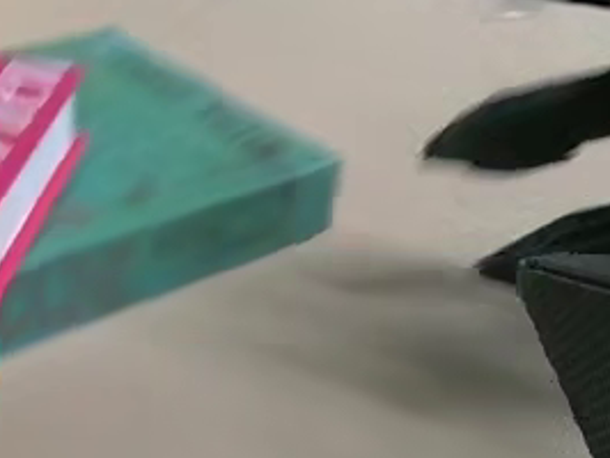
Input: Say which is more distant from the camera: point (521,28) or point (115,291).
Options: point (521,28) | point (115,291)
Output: point (521,28)
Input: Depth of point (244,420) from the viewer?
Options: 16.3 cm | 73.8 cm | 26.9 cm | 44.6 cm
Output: 26.9 cm
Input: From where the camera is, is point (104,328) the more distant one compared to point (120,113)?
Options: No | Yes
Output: No
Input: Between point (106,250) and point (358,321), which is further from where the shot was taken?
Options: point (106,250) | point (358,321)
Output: point (358,321)
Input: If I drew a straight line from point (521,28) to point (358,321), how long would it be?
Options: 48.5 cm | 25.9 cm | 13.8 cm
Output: 48.5 cm
